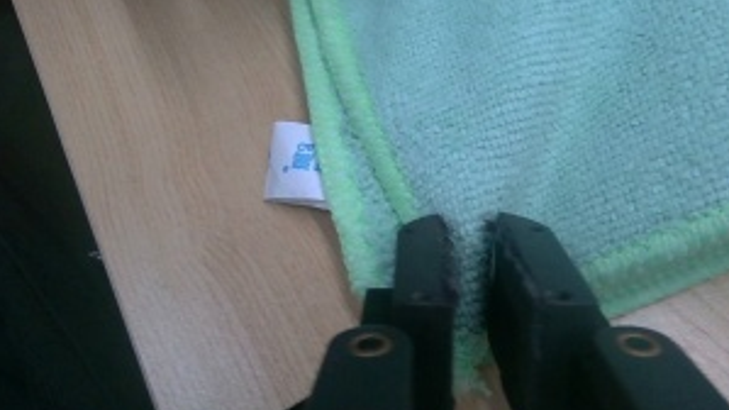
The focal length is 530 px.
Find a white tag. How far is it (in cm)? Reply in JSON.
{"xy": [293, 169], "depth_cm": 13.5}
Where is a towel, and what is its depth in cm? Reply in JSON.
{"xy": [659, 91], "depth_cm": 10.6}
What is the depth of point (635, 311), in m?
0.099
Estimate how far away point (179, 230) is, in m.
0.135
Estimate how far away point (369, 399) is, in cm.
6.0
